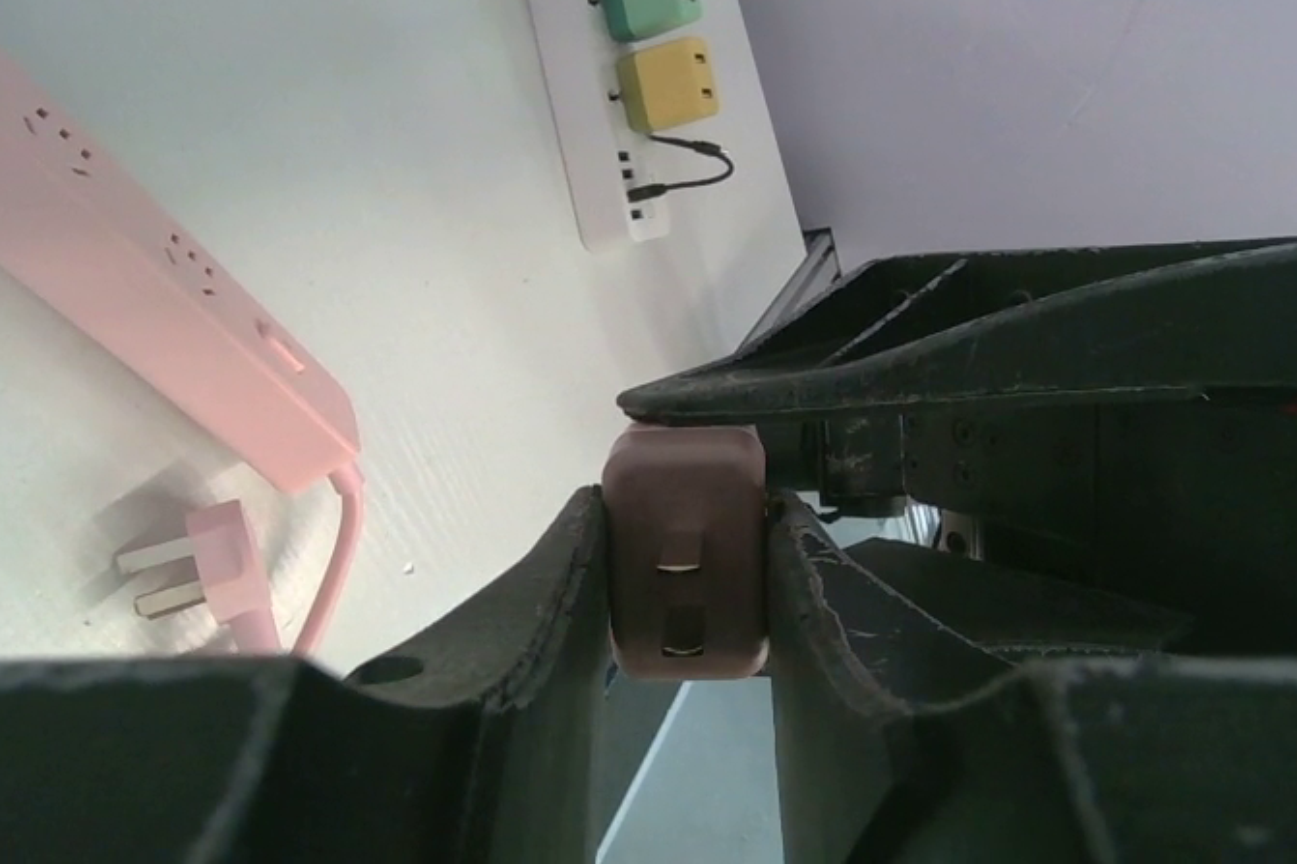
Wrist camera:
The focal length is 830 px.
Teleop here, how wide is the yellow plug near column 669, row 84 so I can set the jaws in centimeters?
4.9cm.

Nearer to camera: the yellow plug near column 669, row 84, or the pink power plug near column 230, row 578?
The pink power plug.

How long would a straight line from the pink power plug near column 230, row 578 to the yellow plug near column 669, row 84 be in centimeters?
32.1cm.

